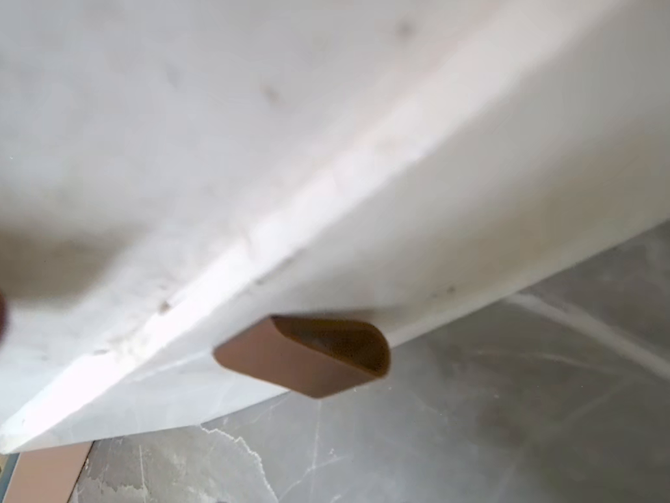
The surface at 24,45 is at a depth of 0.034 m.
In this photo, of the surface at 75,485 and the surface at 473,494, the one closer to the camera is the surface at 473,494.
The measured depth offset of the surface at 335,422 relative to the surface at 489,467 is 0.030 m.
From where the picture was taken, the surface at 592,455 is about 0.101 m away.
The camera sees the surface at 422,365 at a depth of 0.129 m.
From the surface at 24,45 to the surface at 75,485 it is 0.293 m.
